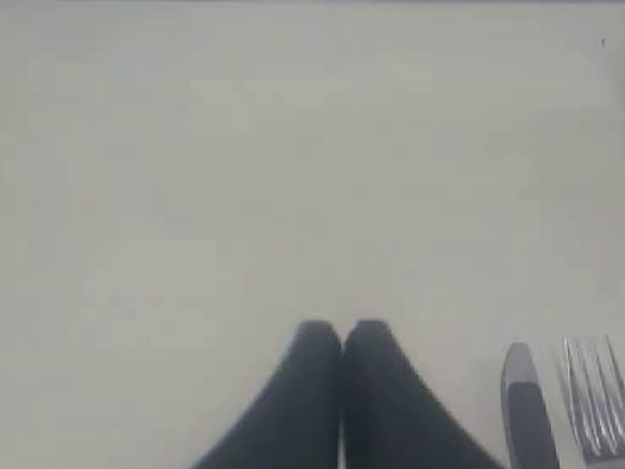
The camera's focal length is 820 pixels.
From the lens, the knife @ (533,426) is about 32 centimetres away.
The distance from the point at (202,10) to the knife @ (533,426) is 45 centimetres.
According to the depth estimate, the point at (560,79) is 57 centimetres from the camera.
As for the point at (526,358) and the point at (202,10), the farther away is the point at (202,10).
